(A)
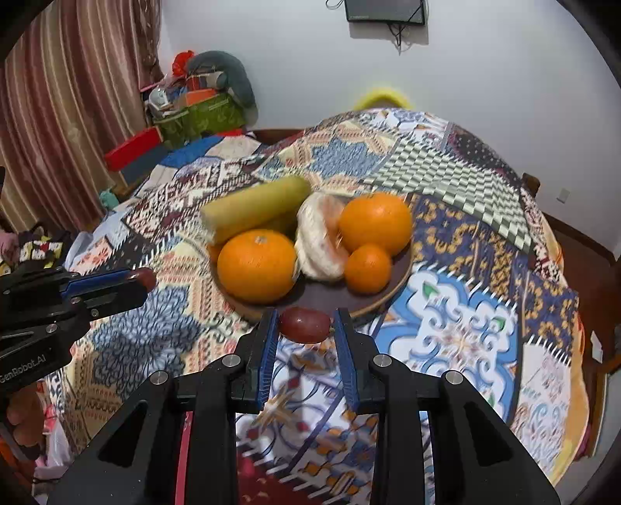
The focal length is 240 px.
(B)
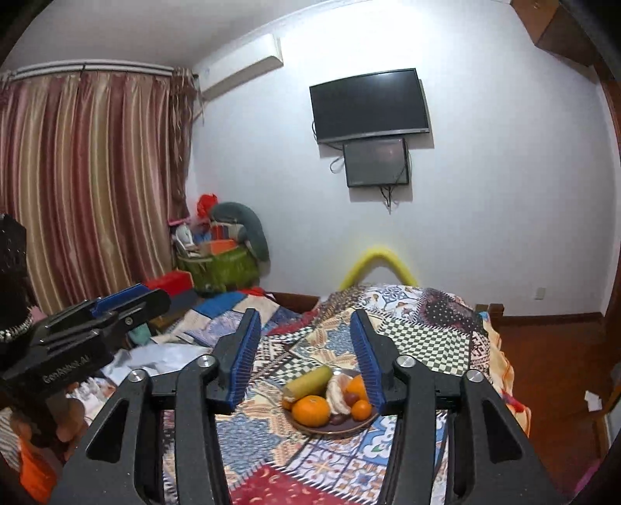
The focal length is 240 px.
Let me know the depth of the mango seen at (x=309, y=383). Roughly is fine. 38 centimeters
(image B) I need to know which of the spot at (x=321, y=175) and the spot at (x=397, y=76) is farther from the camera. The spot at (x=321, y=175)
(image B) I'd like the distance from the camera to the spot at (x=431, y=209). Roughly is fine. 131 centimeters
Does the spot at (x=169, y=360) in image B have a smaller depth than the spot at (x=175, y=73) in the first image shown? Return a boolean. True
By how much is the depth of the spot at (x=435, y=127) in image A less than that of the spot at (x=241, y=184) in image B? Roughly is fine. 149 centimeters
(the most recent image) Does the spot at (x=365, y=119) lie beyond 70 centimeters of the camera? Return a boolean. True
